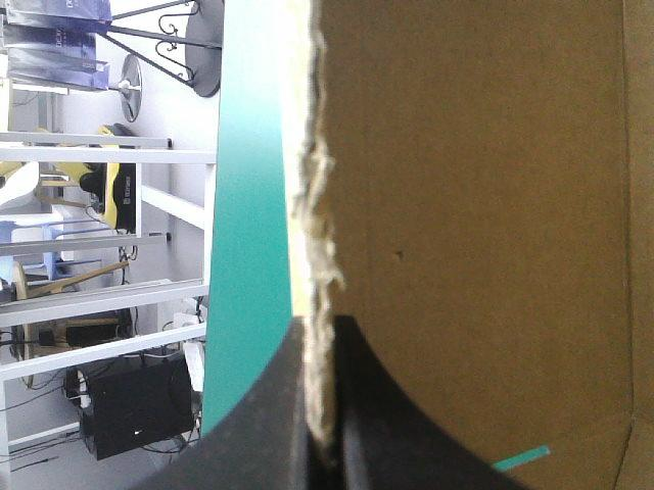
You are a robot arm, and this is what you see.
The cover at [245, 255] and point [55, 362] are 5.2 feet apart.
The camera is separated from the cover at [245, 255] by 1.9 feet.
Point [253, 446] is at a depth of 0.2 feet.
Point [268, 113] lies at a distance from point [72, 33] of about 6.7 feet.
